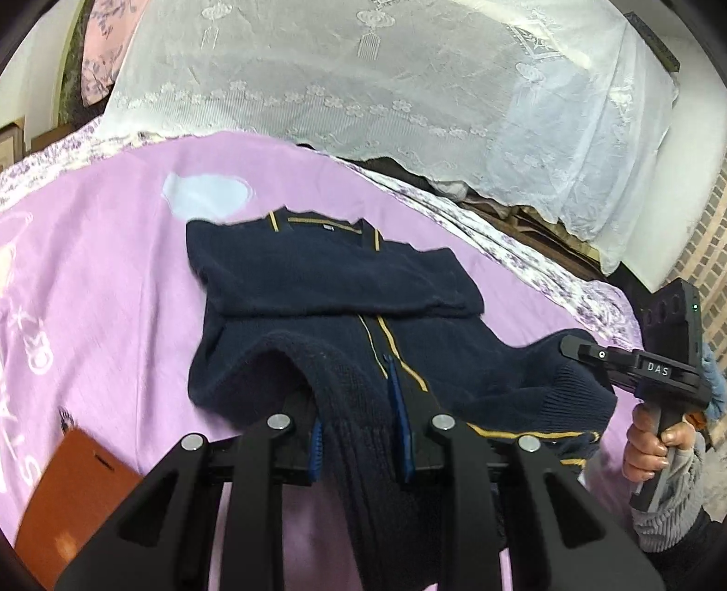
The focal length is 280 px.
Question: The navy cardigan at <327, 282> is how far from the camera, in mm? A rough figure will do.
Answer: 275 mm.

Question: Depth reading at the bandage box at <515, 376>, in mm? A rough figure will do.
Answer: Not in view.

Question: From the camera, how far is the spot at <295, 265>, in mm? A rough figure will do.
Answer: 274 mm.

